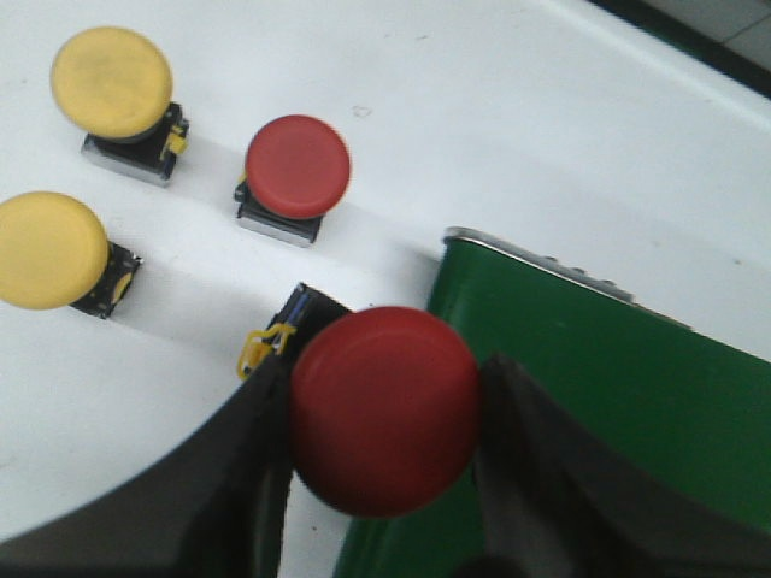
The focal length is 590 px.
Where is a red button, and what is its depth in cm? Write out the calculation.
Position in the image: (298, 163)
Edge pixels: (246, 167), (349, 167)
Apparent span = 349 - 246 = 103 px
Physical span ≈ 3.7 cm
Distance = focal length * physical span / apparent span = 590 * 3.7 / 103 = 21.2 cm
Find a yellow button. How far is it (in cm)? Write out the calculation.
Position in the image: (54, 246)
Edge pixels: (54, 193), (54, 307)
Apparent span = 307 - 193 = 114 px
Physical span ≈ 3.7 cm
Distance = focal length * physical span / apparent span = 590 * 3.7 / 114 = 19.1 cm
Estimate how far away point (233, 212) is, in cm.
27.8
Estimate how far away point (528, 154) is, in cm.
32.2
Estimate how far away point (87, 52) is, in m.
0.20
